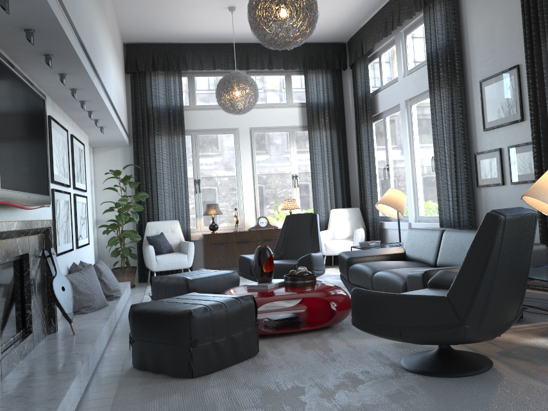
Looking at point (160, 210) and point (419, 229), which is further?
point (160, 210)

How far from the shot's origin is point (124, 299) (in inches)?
230

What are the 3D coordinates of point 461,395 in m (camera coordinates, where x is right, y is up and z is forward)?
(0.84, -0.85, 2.54)

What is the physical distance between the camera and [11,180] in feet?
9.32

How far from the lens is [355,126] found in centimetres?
822

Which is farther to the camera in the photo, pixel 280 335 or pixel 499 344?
pixel 280 335

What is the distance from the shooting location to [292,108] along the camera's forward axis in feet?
27.4

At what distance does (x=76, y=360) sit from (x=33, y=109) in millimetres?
1459

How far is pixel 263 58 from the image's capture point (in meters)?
8.11

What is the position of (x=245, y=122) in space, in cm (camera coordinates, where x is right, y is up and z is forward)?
(-41, 121, 823)

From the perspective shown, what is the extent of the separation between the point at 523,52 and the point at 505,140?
76 cm

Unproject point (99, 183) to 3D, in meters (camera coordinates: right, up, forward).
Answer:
(-2.39, 0.30, 7.85)

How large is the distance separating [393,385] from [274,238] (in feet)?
16.7

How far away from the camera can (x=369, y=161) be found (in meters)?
7.79

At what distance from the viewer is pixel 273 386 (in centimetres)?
291

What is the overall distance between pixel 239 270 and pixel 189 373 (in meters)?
2.56

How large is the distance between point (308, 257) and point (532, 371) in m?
2.73

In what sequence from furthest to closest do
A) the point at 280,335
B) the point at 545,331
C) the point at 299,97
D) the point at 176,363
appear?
the point at 299,97
the point at 280,335
the point at 545,331
the point at 176,363

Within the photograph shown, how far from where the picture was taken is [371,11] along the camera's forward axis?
711cm

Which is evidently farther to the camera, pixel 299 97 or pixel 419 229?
pixel 299 97

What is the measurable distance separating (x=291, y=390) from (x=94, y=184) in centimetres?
571

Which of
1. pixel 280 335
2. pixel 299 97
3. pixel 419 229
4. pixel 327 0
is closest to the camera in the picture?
pixel 280 335

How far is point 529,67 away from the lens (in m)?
4.21
